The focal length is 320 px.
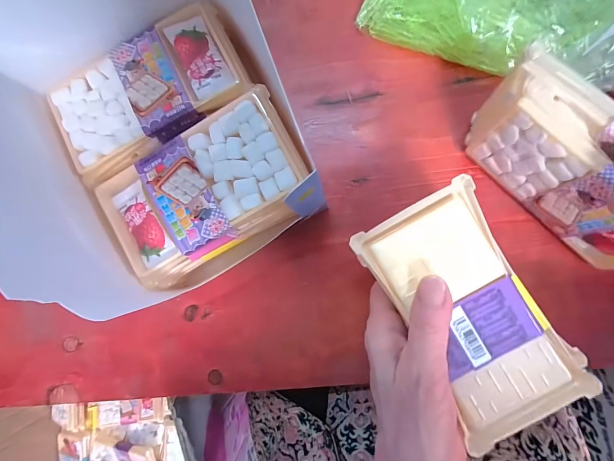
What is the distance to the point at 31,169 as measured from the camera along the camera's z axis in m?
0.195

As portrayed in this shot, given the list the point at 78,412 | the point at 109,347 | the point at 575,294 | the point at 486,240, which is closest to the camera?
the point at 486,240

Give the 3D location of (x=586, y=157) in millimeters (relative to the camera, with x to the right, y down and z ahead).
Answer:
(153, -40, 173)

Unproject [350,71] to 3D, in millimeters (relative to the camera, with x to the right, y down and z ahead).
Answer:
(37, -135, 269)

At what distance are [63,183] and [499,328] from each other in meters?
0.287

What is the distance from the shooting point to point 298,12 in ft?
0.909

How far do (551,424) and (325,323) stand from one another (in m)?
0.216

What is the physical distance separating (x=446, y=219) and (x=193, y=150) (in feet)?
0.535

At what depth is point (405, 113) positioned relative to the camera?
26.4 centimetres

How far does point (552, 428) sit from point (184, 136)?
37.3 cm

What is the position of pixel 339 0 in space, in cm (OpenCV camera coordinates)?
(2.9, -20.1, 27.4)

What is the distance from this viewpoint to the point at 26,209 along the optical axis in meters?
0.174

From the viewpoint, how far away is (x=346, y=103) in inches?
10.57

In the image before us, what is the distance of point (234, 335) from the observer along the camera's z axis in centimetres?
26.3

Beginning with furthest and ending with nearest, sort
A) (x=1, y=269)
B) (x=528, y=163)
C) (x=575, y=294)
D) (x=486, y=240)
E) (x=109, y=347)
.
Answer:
(x=109, y=347) > (x=575, y=294) > (x=528, y=163) > (x=486, y=240) > (x=1, y=269)

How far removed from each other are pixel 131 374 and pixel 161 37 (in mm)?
268

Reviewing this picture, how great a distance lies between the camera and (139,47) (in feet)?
0.705

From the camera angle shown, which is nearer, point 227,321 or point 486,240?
point 486,240

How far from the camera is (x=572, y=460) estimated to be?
0.854 feet

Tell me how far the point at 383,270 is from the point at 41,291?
171 mm

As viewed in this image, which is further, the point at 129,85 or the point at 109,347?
the point at 109,347

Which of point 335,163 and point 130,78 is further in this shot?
point 335,163

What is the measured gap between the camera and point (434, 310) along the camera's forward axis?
6.66 inches
